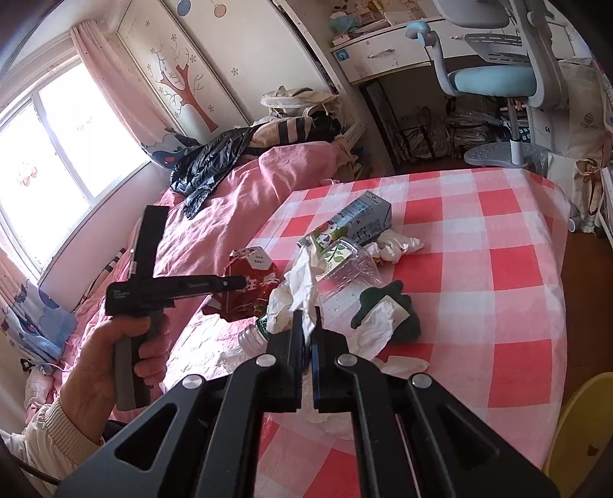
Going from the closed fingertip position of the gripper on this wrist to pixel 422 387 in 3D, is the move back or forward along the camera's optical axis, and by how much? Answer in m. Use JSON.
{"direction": "back", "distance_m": 0.068}

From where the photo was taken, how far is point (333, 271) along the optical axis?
0.22 m

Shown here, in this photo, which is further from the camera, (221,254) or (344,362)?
(221,254)

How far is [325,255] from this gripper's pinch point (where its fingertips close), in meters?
0.12

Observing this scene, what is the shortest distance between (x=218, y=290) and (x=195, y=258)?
28.4 centimetres

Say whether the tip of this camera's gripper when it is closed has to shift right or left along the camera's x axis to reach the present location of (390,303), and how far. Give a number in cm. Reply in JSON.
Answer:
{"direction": "right", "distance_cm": 7.1}

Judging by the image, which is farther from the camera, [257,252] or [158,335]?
[257,252]

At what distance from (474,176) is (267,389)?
1.262 feet

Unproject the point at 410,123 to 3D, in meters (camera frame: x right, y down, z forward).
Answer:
(0.624, -0.805, 1.156)

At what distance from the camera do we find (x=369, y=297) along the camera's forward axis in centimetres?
21.9

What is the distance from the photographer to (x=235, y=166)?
2.436 feet

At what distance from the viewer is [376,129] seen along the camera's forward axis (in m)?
1.10

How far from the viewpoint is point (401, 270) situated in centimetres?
25.2

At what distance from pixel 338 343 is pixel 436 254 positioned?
20.1 cm

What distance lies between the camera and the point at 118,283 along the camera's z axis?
6.36 inches

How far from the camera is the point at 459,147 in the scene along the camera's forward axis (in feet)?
3.32

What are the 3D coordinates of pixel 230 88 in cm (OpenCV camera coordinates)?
(-46.3, -102.4, 110.3)

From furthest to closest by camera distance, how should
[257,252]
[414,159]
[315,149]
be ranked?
1. [414,159]
2. [315,149]
3. [257,252]

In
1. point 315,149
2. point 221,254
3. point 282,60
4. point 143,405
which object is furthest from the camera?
point 282,60

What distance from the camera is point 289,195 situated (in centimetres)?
55.1

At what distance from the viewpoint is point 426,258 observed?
0.24 m

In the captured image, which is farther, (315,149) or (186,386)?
(315,149)

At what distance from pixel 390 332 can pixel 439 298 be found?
70 mm

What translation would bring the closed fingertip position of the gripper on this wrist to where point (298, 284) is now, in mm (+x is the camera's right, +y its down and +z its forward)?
(-6, -21, 6)

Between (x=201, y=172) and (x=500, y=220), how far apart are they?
1009 millimetres

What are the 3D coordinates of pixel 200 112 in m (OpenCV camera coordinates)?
(-0.734, -1.003, 1.290)

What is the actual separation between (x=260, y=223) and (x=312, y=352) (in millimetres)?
457
